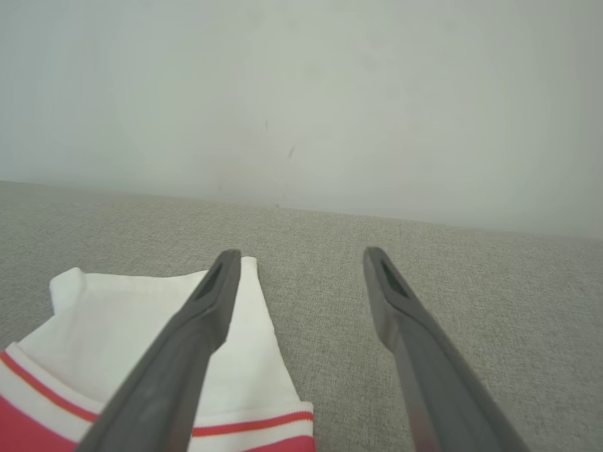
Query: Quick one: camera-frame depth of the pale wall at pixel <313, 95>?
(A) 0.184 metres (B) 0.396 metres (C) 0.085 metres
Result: (B)
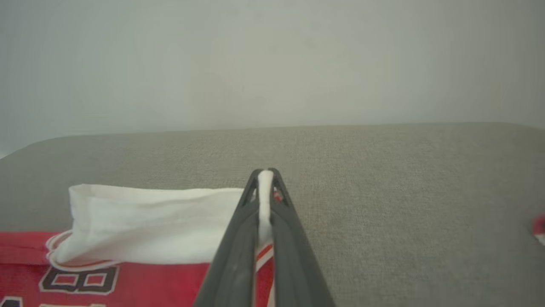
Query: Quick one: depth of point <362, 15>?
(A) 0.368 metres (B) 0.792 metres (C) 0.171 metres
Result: (A)
